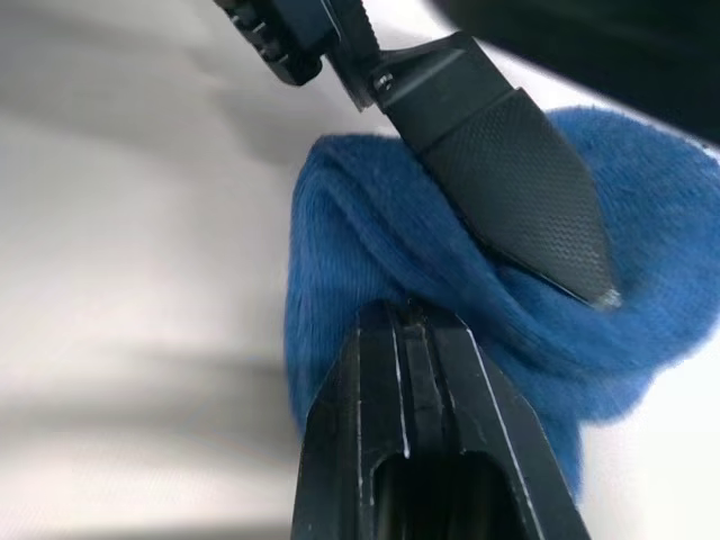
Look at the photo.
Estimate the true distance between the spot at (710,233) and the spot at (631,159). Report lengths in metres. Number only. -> 0.021
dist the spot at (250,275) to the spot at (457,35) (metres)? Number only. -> 0.072
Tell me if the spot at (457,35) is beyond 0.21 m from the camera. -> No
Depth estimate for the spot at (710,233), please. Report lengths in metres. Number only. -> 0.082
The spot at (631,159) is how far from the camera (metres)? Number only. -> 0.091
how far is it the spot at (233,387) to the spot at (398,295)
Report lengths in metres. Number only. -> 0.040
